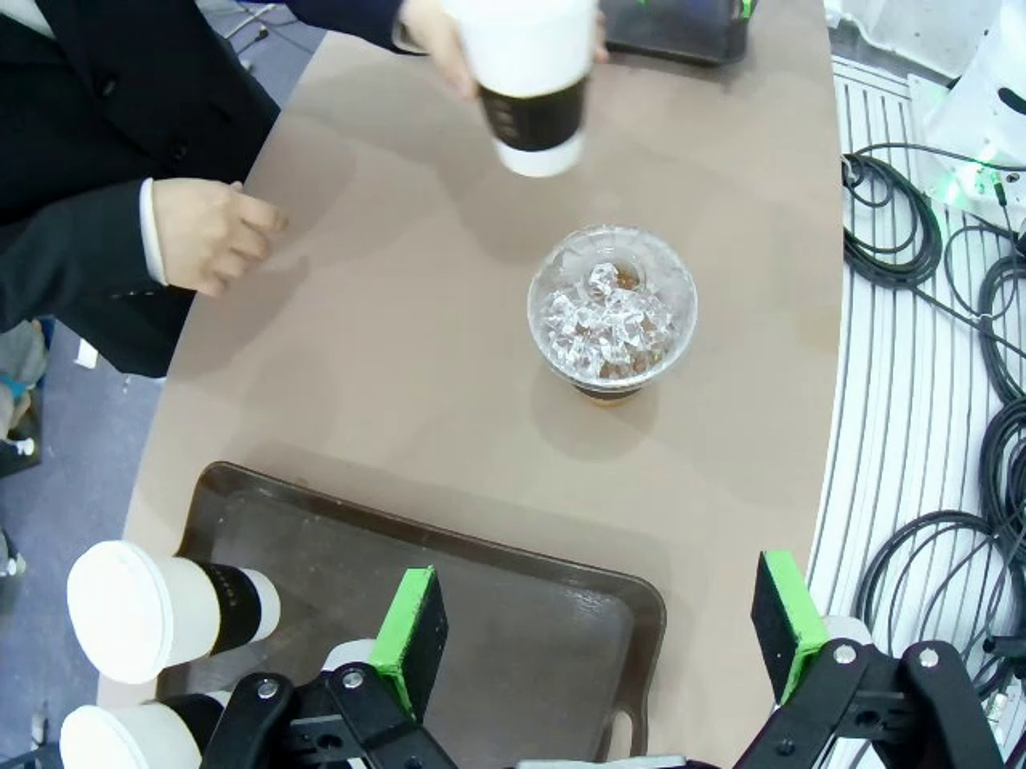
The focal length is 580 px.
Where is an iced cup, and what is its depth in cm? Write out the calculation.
Location: (613, 313)
Opposite edges: (552, 368), (671, 249)
Size in pixels = √((671 − 552)² + (368 − 249)²) = 168 px
Physical size ≈ 9.5 cm
Depth = focal length × physical size ÷ size in pixels = 580 × 9.5 ÷ 168 = 32.8 cm
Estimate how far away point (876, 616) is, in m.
0.40
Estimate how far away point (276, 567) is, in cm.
44.3
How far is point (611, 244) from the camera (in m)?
0.31
